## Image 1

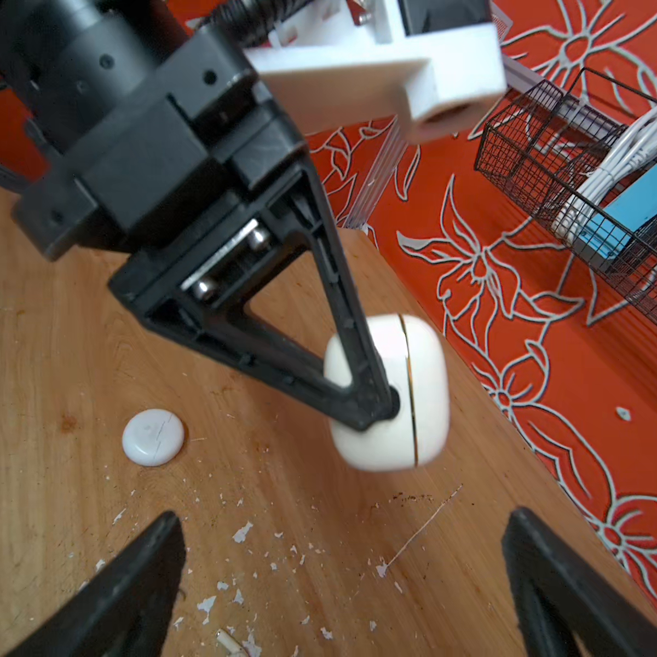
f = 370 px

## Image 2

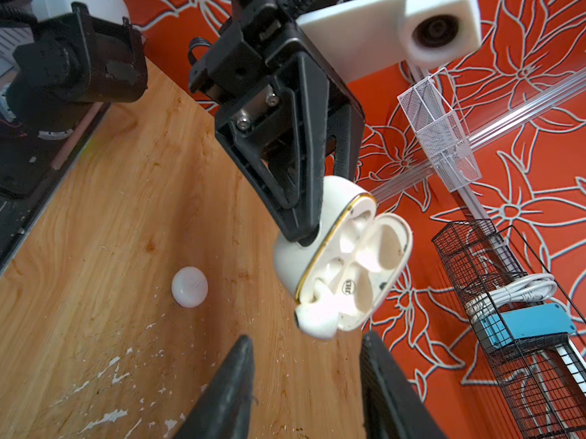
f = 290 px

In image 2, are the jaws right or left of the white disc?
Right
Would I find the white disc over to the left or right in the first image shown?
Left
